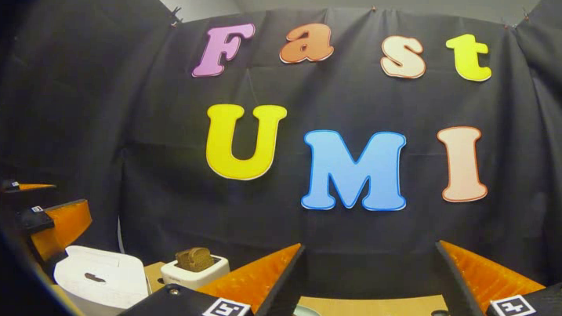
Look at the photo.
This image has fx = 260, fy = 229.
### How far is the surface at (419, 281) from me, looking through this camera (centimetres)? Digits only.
66

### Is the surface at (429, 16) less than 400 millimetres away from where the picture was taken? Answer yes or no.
No.

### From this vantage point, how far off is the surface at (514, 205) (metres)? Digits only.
0.56

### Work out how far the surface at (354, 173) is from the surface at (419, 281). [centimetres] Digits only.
49

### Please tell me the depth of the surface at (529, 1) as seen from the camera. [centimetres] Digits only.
84

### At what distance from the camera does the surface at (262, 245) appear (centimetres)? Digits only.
85

